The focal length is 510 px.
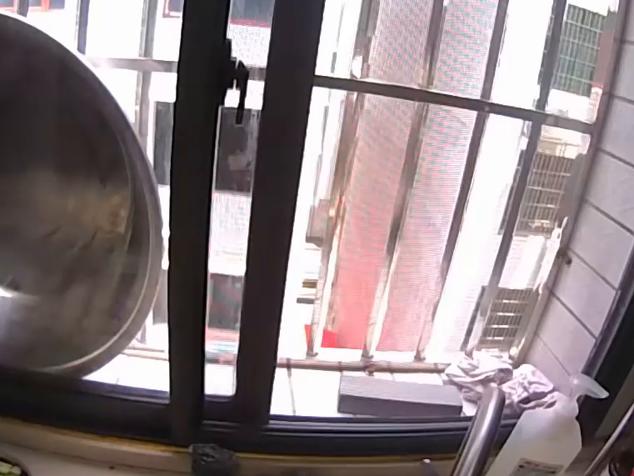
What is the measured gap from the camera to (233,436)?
0.738 m

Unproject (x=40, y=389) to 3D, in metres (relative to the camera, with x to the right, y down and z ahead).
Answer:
(-0.442, 0.247, 0.712)

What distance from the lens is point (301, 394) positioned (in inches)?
34.53

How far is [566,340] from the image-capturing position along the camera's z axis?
3.076 feet

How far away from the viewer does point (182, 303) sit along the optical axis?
1.959ft

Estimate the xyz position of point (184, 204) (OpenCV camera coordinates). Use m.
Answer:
(-0.145, -0.035, 0.545)

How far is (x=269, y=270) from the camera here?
64.2 cm

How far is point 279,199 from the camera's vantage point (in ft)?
1.997

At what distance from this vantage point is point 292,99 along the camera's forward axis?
553mm

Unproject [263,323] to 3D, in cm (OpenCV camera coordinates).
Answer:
(-7.2, 11.4, 67.7)

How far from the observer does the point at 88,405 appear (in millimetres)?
702

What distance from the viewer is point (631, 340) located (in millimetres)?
708
